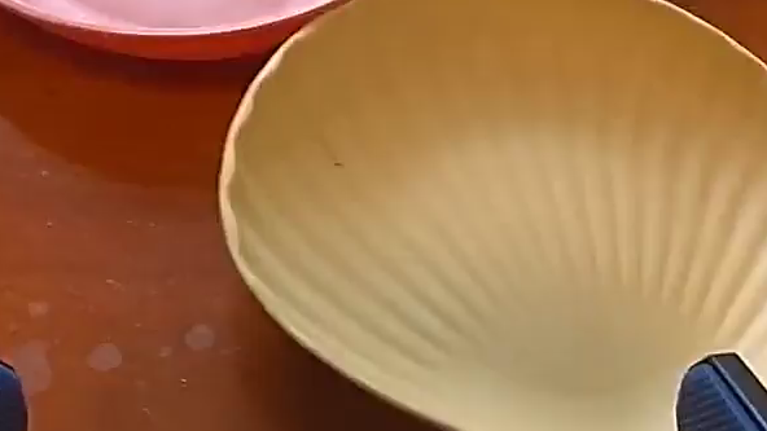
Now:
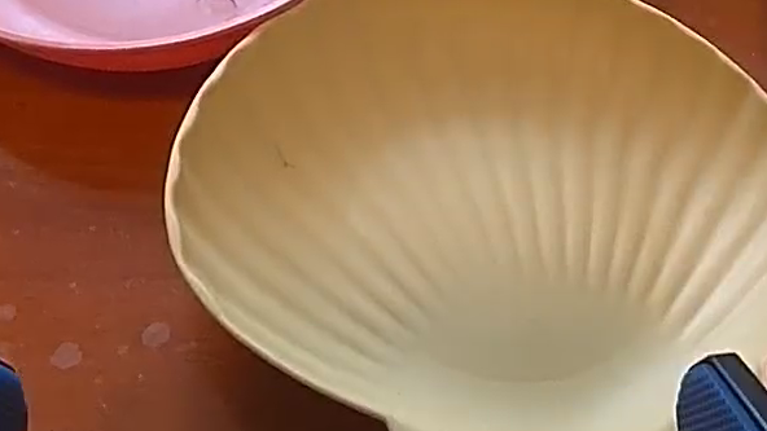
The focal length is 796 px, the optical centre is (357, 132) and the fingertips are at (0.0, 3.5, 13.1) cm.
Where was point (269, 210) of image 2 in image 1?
[322, 211]
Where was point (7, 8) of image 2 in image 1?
out of view
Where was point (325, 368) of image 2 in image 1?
[387, 377]
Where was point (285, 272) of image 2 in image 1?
[340, 276]
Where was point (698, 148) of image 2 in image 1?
[749, 163]
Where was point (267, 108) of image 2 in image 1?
[321, 105]
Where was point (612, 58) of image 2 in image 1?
[665, 70]
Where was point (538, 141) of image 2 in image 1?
[591, 151]
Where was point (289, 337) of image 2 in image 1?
[348, 343]
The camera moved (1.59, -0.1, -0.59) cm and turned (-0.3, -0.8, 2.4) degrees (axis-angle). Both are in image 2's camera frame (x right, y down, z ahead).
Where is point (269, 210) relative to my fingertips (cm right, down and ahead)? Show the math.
Match in image 1: (322, 211)
Lens distortion: small
With the camera's turn undone = (322, 211) rotated by (0.3, 0.8, -2.4) degrees = (336, 208)
Disparity in x = 336 − 269 = 67 px
Pixels from centre = 336 − 357 = -21 px
Depth = (focal length × move right − pixels from centre × move ahead) ÷ disparity = (796 × 1.59 − (-21) × (-0.59)) ÷ 67 = (1265.64 − 12.39) ÷ 67 = 1253.25 ÷ 67 = 18.7 cm
Right of the camera = (x − centre x) × depth ÷ focal length = (269 − 357) × 18.7 ÷ 796 = -2.1 cm
Down from the camera = (y − centre y) × depth ÷ focal length = (210 − 132) × 18.7 ÷ 796 = 1.8 cm
Offset = (right, down, depth) − fingertips = (-2.1, 1.8, 18.7) − (0.0, 3.5, 13.1) = (-2.1, -1.7, 5.6) cm
Is that point where the fingertips would close? no
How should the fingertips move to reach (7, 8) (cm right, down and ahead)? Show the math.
Match in image 1: out of view, so can't triangulate
Estimated depth ≈ 23.1 cm
Right of the camera ≈ -11.0 cm
Down from the camera ≈ -3.9 cm
Offset = (right, down, depth) − fingertips = (-11.0, -3.9, 23.1) − (0.0, 3.5, 13.1) = (-11.0, -7.4, 10.0) cm
Is that point where the fingertips would close? no
